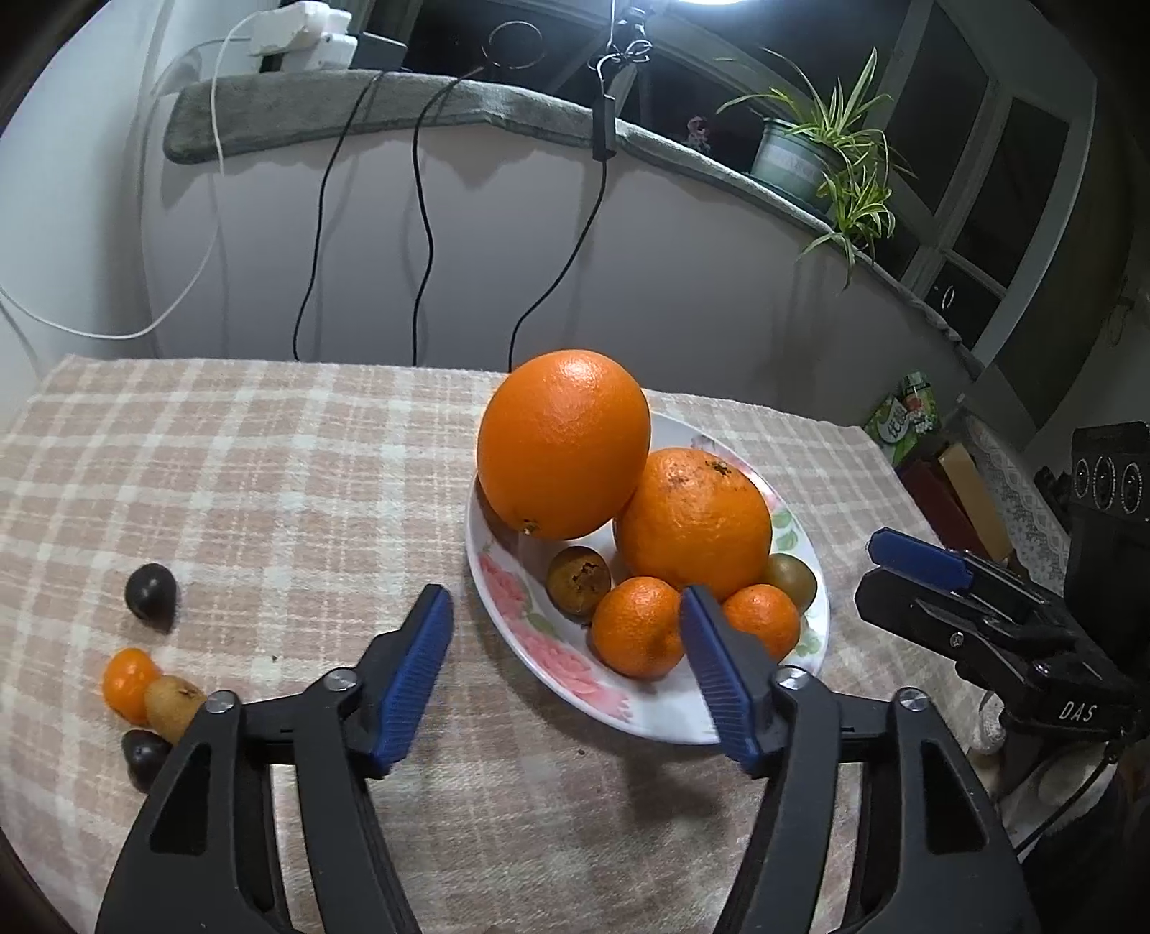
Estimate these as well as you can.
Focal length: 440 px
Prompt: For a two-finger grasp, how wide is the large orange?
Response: 6.3 cm.

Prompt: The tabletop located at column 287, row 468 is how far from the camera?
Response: 18.4 cm.

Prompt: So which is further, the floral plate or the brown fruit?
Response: The brown fruit.

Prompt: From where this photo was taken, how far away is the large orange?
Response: 14.3 cm.

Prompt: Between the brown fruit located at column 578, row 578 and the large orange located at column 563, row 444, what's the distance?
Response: 5.4 cm.

